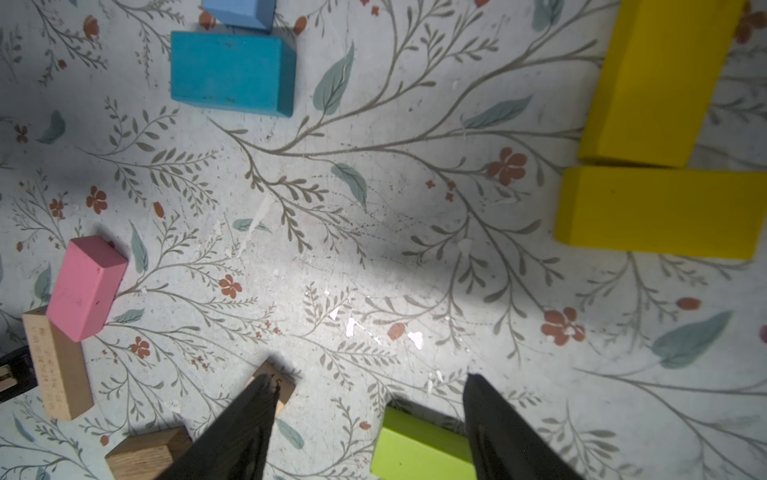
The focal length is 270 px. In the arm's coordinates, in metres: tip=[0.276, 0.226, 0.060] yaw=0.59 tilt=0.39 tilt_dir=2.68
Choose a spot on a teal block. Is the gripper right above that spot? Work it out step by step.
Teal block: at (230, 72)
Going straight down, the gripper lands at: (392, 323)
Offset right in the image ≈ -0.077 m
Offset up in the image ≈ 0.117 m
Image right, in the arm's axes = (cos(yaw), sin(yaw)) = (cos(0.59), sin(0.59)) = (0.831, 0.556)
Image up, in the arm's axes = (-sin(yaw), cos(yaw)) = (-0.556, 0.831)
Move = offset right × image right + offset up × image up = -0.077 × (0.831, 0.556) + 0.117 × (-0.556, 0.831) = (-0.129, 0.054) m
New position = tip + move = (0.276, 0.226) + (-0.129, 0.054) = (0.147, 0.280) m
Length of the move = √((-0.129)² + 0.054²) = 0.140 m
Lined up (within 0.02 m)? 0.140 ≥ 0.02, so no
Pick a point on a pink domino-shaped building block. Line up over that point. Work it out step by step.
Pink domino-shaped building block: at (94, 265)
Going straight down, the gripper lands at: (392, 323)
Offset right in the image ≈ -0.180 m
Offset up in the image ≈ 0.023 m
Image right, in the arm's axes = (cos(yaw), sin(yaw)) = (cos(0.59), sin(0.59)) = (0.831, 0.556)
Image up, in the arm's axes = (-sin(yaw), cos(yaw)) = (-0.556, 0.831)
Move = offset right × image right + offset up × image up = -0.180 × (0.831, 0.556) + 0.023 × (-0.556, 0.831) = (-0.162, -0.081) m
New position = tip + move = (0.276, 0.226) + (-0.162, -0.081) = (0.114, 0.145) m
Length of the move = √((-0.162)² + (-0.081)²) = 0.181 m
Lined up before moving (within 0.02 m)? 0.181 ≥ 0.02, so no
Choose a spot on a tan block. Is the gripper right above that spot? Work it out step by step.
Tan block: at (57, 354)
Going straight down, the gripper lands at: (392, 323)
Offset right in the image ≈ -0.231 m
Offset up in the image ≈ -0.039 m
Image right, in the arm's axes = (cos(yaw), sin(yaw)) = (cos(0.59), sin(0.59)) = (0.831, 0.556)
Image up, in the arm's axes = (-sin(yaw), cos(yaw)) = (-0.556, 0.831)
Move = offset right × image right + offset up × image up = -0.231 × (0.831, 0.556) + (-0.039) × (-0.556, 0.831) = (-0.170, -0.161) m
New position = tip + move = (0.276, 0.226) + (-0.170, -0.161) = (0.106, 0.065) m
Length of the move = √((-0.170)² + (-0.161)²) = 0.234 m
Lined up (within 0.02 m)? 0.234 ≥ 0.02, so no
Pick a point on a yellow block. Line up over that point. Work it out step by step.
Yellow block: at (672, 37)
Going straight down, the gripper lands at: (392, 323)
Offset right in the image ≈ 0.099 m
Offset up in the image ≈ 0.115 m
Image right, in the arm's axes = (cos(yaw), sin(yaw)) = (cos(0.59), sin(0.59)) = (0.831, 0.556)
Image up, in the arm's axes = (-sin(yaw), cos(yaw)) = (-0.556, 0.831)
Move = offset right × image right + offset up × image up = 0.099 × (0.831, 0.556) + 0.115 × (-0.556, 0.831) = (0.018, 0.151) m
New position = tip + move = (0.276, 0.226) + (0.018, 0.151) = (0.294, 0.377) m
Length of the move = √(0.018² + 0.151²) = 0.152 m
Lined up before moving (within 0.02 m)? 0.152 ≥ 0.02, so no
